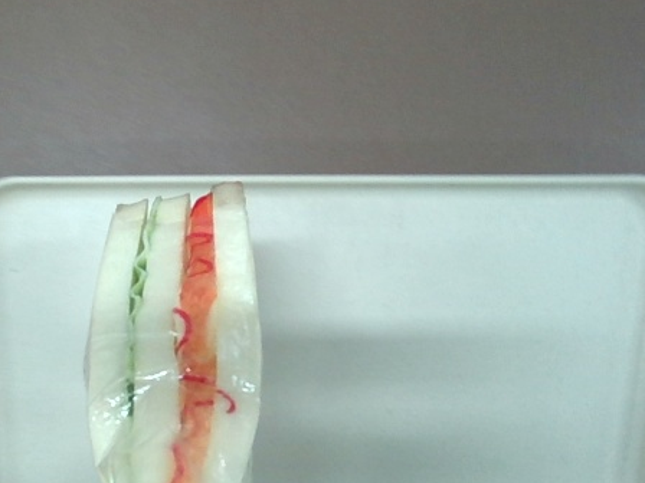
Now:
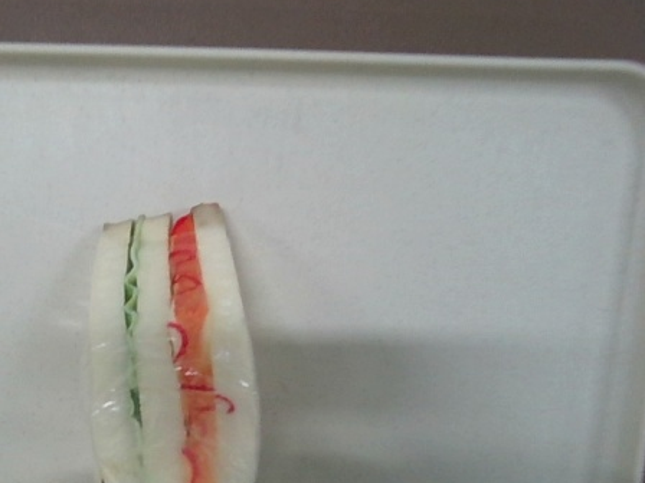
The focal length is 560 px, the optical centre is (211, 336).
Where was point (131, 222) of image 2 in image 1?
moved
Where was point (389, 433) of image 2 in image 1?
[469, 440]
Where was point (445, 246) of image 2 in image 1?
[510, 305]
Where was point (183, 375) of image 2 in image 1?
moved
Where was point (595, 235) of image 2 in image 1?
[621, 294]
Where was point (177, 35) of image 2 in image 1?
[318, 162]
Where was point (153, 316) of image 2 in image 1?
moved
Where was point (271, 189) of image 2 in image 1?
[384, 268]
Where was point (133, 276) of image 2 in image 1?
moved
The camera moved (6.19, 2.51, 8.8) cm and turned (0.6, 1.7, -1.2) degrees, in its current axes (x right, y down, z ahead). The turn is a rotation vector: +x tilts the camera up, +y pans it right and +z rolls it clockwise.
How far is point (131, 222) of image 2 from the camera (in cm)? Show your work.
Match in image 1: it moved, so can't triangulate
Estimated depth ≈ 21.0 cm
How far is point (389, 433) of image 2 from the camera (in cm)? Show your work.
Match in image 1: (469, 440)
Lens distortion: small
With the camera's turn undone = (469, 440) rotated by (-0.6, -1.7, 1.2) degrees = (447, 450)
Shift in x = 447 - 389 = 58 px
Pixels from centre = 447 - 211 = 236 px
Depth = (focal length × move right - pixels from centre × move ahead) / shift = (560 × 6.19 - 236 × 8.8) / 58 = (3466.4 - 2076.8) / 58 = 1389.6 / 58 = 24.0 cm
